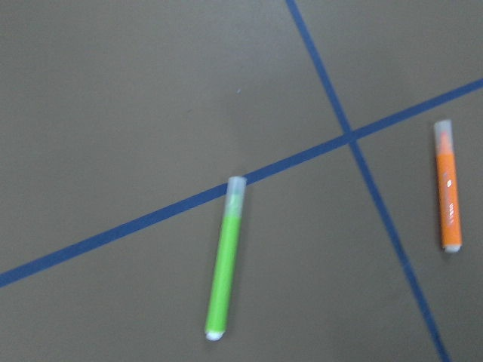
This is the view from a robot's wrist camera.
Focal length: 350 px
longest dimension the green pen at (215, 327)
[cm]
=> Roughly 14.0cm at its longest.
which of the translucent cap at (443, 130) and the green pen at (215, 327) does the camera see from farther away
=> Looks like the translucent cap.
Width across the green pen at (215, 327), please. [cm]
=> I'd put it at 1.6cm.
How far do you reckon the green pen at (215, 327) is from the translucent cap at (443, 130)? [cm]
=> 30.6cm or so.
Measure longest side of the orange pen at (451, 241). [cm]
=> Around 13.8cm long.
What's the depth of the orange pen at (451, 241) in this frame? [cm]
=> Around 35.2cm.
